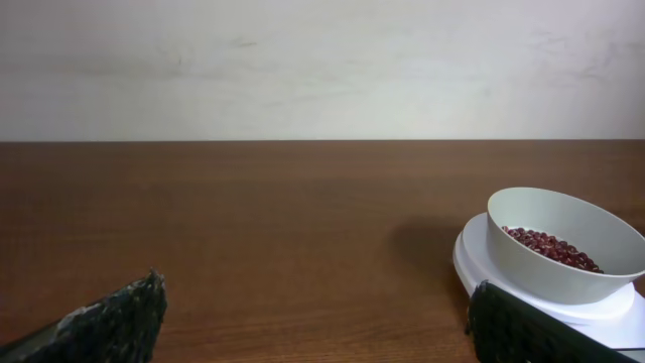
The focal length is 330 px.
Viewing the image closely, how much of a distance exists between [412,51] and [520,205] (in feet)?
1.141

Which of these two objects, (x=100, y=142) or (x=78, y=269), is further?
(x=100, y=142)

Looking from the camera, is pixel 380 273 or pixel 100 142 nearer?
pixel 380 273

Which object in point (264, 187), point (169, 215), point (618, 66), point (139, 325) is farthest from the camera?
point (618, 66)

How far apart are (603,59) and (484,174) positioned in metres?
0.355

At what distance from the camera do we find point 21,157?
0.512 metres

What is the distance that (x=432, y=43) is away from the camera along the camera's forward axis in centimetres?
57.3

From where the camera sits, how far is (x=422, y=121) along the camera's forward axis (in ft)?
2.105

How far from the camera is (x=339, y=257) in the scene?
14.05 inches

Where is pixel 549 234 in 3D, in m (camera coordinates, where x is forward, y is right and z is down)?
(0.341, 0.238, 0.055)

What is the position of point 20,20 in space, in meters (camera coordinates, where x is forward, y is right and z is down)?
(0.488, -0.454, -0.242)

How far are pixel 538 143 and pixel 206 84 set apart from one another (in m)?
0.669

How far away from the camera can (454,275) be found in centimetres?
34.2

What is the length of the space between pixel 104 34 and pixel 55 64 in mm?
96

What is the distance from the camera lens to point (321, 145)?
2.005 ft

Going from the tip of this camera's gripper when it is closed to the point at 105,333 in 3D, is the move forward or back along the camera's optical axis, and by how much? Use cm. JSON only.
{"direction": "back", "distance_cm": 2.6}

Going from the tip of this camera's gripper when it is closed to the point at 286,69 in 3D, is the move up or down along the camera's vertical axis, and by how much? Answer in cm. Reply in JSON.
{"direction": "up", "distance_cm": 22.9}

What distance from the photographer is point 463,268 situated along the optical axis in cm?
32.1

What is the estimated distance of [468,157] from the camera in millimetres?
596

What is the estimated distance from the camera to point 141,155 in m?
0.537

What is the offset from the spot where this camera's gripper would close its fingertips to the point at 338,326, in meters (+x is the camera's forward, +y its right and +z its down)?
(0.188, 0.014, 0.091)

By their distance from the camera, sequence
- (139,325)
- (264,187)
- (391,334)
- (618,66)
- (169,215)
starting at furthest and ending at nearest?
(618,66)
(264,187)
(169,215)
(391,334)
(139,325)

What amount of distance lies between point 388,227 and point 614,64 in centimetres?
59.8

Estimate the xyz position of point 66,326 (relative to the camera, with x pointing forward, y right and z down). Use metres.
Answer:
(0.064, -0.051, 0.028)

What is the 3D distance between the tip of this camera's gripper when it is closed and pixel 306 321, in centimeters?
21.1

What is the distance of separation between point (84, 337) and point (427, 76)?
62.8cm

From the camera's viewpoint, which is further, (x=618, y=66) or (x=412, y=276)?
(x=618, y=66)
